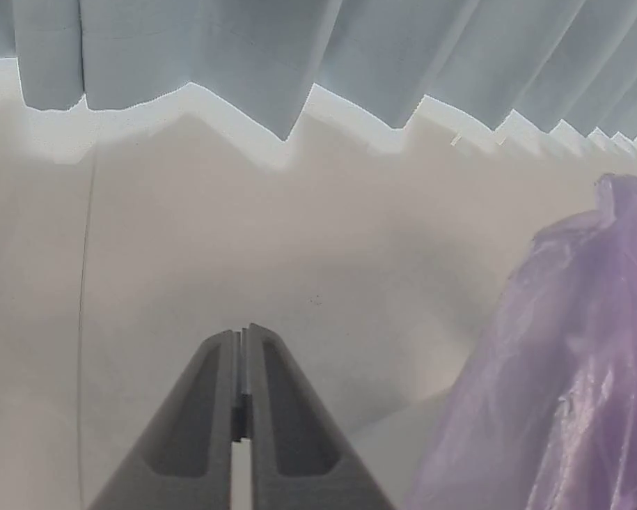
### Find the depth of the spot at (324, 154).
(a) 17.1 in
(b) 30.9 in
(a)

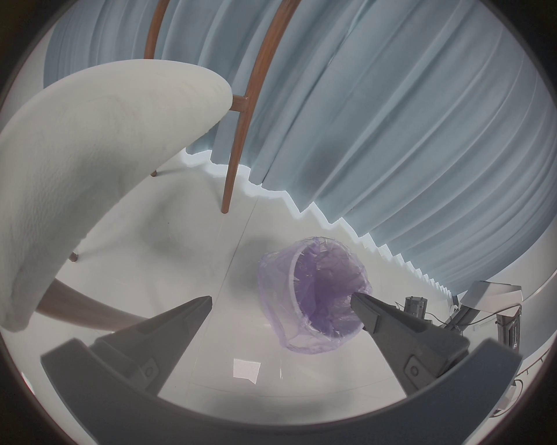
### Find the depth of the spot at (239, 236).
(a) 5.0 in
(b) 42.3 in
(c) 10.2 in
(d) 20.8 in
(d)

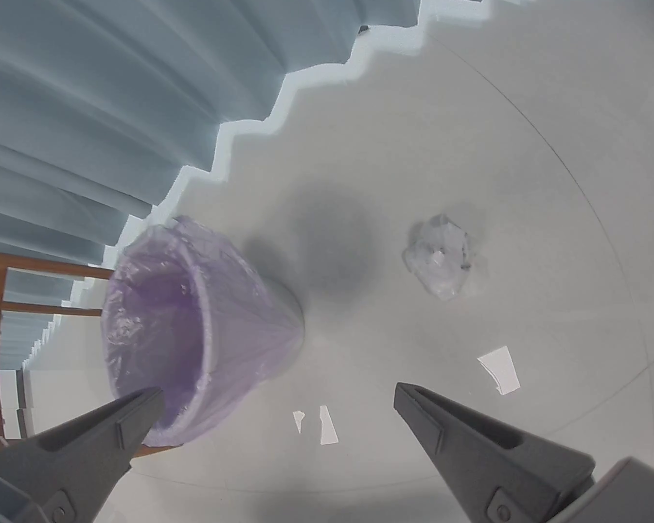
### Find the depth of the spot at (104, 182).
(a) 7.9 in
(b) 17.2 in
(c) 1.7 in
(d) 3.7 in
(b)

